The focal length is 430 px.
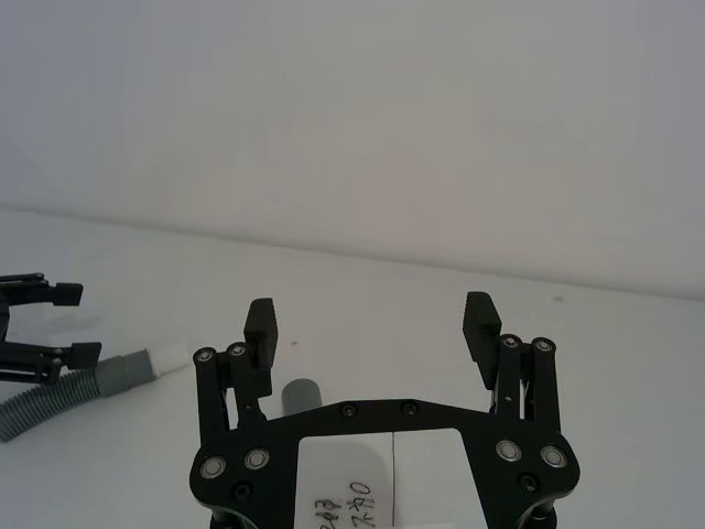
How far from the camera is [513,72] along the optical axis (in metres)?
0.366

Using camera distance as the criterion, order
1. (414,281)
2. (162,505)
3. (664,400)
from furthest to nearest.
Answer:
(414,281) > (664,400) > (162,505)

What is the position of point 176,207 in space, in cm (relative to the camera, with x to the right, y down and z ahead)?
(-21.2, -6.8, 51.5)

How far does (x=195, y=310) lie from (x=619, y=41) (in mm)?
426

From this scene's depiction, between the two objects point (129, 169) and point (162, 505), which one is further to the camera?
point (129, 169)

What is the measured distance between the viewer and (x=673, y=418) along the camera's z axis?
0.326 metres

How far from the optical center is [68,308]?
0.396m

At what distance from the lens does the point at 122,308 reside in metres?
0.400

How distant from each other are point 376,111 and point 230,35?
0.151m

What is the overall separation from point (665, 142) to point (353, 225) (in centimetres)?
30.0

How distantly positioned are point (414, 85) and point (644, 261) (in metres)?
0.291

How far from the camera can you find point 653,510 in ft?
0.875

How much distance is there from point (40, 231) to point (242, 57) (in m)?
0.323

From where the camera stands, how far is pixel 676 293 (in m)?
0.447

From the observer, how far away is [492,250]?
461 mm

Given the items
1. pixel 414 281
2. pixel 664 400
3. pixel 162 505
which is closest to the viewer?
pixel 162 505

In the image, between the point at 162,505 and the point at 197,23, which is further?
the point at 197,23

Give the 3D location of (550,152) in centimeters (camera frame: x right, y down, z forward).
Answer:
(18.0, -10.3, 39.7)

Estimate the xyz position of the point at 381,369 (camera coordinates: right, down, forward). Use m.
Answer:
(0.022, 0.086, 0.354)

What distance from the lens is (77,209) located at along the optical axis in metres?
0.542

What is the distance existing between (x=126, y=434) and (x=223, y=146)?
0.968 feet

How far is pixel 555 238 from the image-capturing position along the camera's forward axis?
1.444ft
